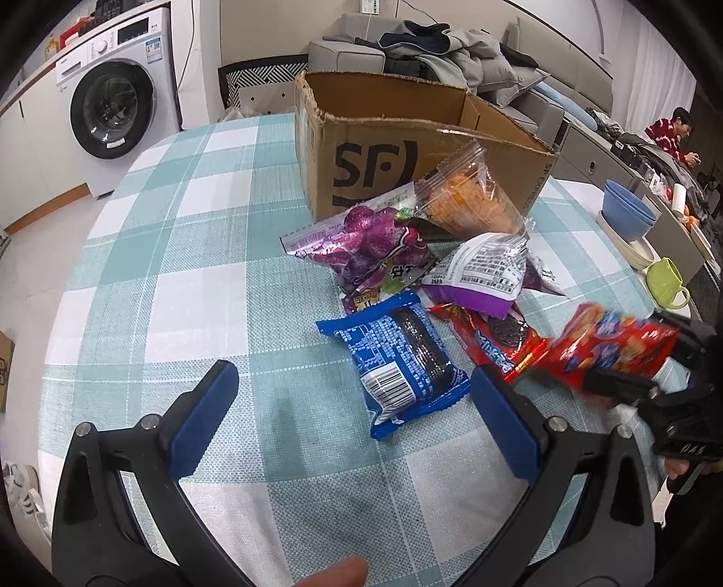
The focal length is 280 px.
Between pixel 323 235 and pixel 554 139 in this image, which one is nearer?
pixel 323 235

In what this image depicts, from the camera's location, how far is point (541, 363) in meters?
0.137

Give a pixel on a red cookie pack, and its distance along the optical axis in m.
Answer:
(492, 339), 0.151 m

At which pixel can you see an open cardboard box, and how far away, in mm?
(362, 163), 162 mm

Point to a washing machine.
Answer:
(118, 104)

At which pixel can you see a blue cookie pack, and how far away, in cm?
[397,361], 13.7 cm

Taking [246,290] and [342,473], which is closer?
[342,473]

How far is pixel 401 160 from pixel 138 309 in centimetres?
22.0

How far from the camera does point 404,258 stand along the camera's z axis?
17.5cm

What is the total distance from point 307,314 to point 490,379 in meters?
0.121

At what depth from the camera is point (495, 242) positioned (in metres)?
0.145

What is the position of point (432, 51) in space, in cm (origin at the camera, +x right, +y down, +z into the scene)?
(34.9, -103.1, 88.8)

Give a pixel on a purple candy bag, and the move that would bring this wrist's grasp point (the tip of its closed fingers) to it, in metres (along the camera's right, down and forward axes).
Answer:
(365,249), offset (0.007, -0.054, 0.027)

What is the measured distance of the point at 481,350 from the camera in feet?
0.499

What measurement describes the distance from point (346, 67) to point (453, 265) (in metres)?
0.983

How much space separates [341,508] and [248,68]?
1.836 metres

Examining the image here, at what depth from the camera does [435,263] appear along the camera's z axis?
191 mm

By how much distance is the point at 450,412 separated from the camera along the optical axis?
145mm

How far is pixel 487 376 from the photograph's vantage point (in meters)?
0.096

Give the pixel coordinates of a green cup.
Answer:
(666, 282)

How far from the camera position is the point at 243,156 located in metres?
0.308

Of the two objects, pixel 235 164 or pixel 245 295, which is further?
pixel 235 164

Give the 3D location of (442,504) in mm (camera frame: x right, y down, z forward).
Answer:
(48, 120, 109)
